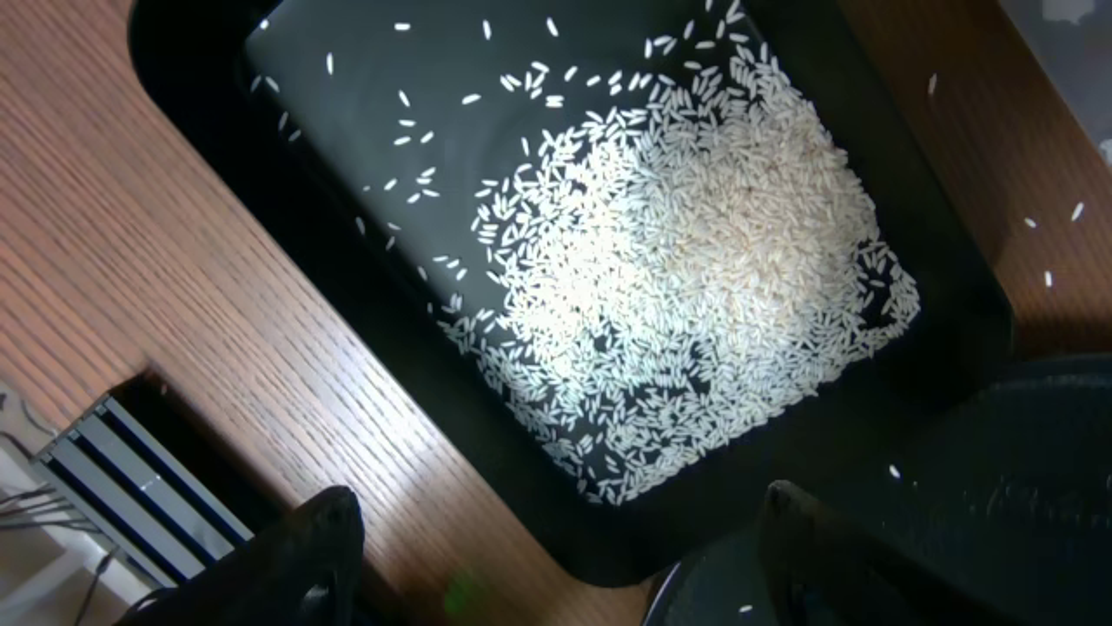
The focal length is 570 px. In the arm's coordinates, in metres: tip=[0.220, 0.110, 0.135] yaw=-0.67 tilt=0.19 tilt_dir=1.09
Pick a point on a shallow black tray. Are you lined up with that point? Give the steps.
Shallow black tray: at (608, 541)
Spot straight below the gripper: (569, 303)
Error right in the image ≈ 0.020 m
Error up in the image ≈ -0.104 m
Image right, in the arm's axes = (cos(yaw), sin(yaw)) = (cos(-0.67), sin(-0.67)) = (0.784, -0.621)
Image up, in the arm's axes = (-sin(yaw), cos(yaw)) = (0.621, 0.784)
Move = error right × image right + error up × image up = 0.020 × (0.784, -0.621) + (-0.104) × (0.621, 0.784) = (-0.049, -0.094) m
New position = tip + move = (0.220, 0.110) + (-0.049, -0.094) = (0.171, 0.016) m
Distance to move = √((-0.049)² + (-0.094)²) = 0.106 m
Lined up (within 0.02 m)? 0.106 ≥ 0.02, so no
